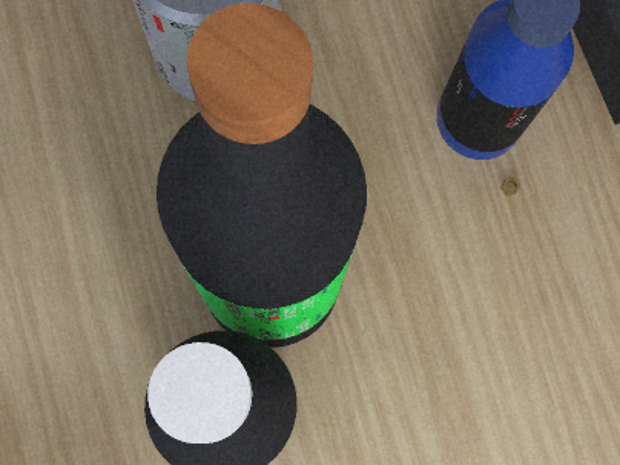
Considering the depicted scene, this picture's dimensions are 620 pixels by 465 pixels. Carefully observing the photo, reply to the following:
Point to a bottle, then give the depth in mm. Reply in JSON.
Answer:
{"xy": [510, 66], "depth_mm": 424}

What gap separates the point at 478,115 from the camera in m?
0.475

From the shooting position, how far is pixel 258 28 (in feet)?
0.733

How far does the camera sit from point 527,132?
0.539 m

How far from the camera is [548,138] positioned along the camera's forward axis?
1.765 feet

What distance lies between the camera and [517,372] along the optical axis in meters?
0.506

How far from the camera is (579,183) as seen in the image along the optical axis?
532mm

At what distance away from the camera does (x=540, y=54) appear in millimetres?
415

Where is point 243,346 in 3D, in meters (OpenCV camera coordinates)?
(-0.025, 0.044, 0.351)

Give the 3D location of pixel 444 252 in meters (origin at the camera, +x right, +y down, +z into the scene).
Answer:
(0.078, 0.011, 0.521)

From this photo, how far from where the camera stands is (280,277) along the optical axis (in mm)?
317
